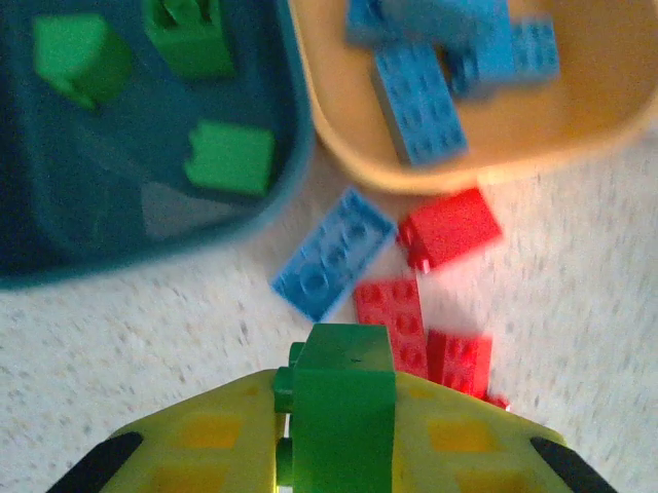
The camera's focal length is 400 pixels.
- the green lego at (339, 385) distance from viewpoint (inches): 2.9
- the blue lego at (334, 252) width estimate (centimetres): 3.3
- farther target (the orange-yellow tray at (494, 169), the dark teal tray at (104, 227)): dark teal tray
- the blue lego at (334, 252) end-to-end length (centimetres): 6.4
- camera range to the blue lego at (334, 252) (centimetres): 19.9
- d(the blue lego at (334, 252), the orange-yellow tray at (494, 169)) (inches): 3.2
